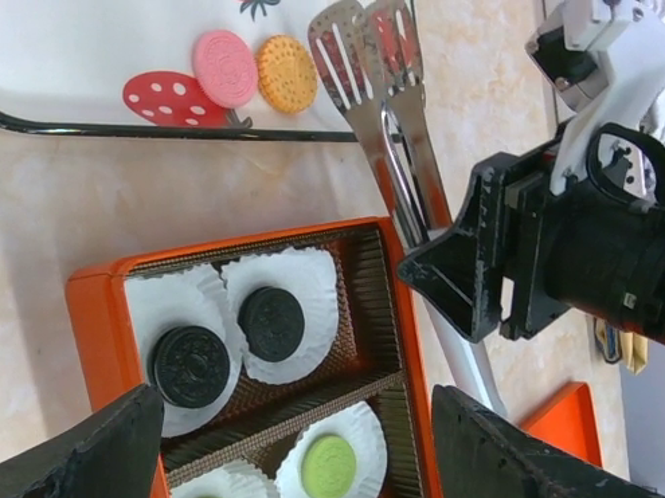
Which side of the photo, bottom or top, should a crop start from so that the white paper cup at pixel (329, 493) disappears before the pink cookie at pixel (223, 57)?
bottom
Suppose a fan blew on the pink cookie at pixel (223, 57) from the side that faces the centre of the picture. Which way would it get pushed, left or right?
left
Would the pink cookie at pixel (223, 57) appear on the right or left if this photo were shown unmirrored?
left
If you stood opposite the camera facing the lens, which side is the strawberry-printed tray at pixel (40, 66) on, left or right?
right
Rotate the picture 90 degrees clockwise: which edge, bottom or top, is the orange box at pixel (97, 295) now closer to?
top
